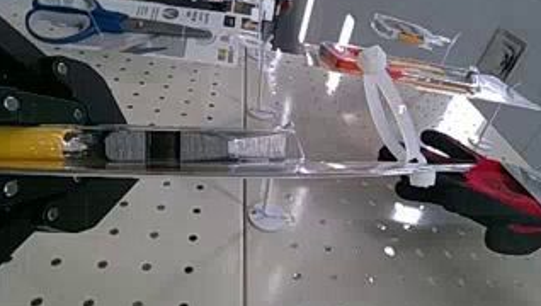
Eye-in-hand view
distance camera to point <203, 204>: 319 mm
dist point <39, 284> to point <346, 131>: 348 mm
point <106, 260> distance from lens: 261 mm
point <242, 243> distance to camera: 295 mm
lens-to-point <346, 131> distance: 463 mm
